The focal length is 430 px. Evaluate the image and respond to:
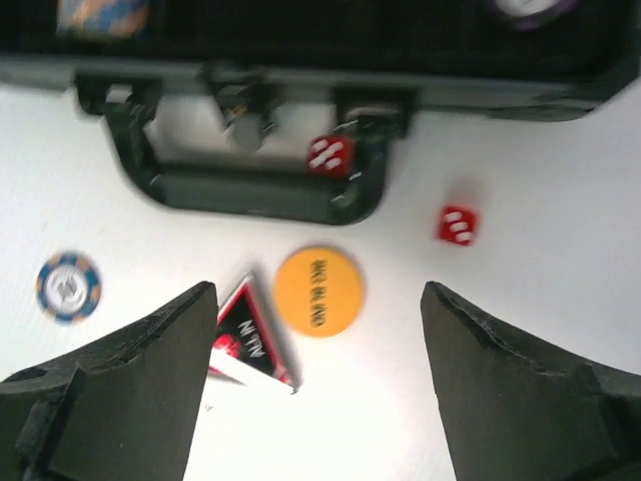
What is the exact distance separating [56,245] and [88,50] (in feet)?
0.382

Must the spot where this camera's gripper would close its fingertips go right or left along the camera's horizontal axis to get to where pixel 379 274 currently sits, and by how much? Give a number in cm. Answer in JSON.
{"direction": "right", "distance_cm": 3.1}

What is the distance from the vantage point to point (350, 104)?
18.1 centimetres

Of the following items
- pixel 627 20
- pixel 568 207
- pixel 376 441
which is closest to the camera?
pixel 627 20

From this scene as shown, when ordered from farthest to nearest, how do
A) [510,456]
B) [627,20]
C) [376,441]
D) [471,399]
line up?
[376,441] → [627,20] → [471,399] → [510,456]

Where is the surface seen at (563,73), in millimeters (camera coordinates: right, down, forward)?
(97, -66, 169)

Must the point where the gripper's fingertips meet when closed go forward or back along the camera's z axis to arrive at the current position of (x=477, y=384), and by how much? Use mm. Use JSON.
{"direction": "back", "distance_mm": 53}

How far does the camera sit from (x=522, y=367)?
78mm

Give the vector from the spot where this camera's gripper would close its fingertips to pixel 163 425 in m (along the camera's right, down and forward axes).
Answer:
(-0.036, 0.025, -0.051)

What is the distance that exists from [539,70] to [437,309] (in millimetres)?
112

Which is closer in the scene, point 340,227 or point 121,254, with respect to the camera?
point 340,227

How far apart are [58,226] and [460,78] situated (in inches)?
9.16

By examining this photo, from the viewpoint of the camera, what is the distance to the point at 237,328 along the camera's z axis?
9.23 inches

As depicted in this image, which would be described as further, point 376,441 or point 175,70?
point 376,441

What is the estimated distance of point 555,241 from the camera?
212mm

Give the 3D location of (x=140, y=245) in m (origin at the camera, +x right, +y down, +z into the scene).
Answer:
(-0.102, 0.003, 0.246)

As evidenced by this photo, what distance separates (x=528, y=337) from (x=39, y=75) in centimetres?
23.7

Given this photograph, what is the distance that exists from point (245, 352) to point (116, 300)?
0.274 feet

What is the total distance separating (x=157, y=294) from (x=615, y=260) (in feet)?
0.796

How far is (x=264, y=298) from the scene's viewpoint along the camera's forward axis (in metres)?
0.236

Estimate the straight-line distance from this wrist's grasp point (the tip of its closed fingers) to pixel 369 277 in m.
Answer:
0.082

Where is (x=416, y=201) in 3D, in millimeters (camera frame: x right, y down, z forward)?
(49, -20, 222)

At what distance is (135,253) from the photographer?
0.811ft

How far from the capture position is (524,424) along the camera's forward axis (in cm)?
7.5

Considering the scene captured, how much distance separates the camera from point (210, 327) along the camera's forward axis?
0.138 metres

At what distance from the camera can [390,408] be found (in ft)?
0.752

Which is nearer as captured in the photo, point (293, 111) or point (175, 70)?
point (175, 70)
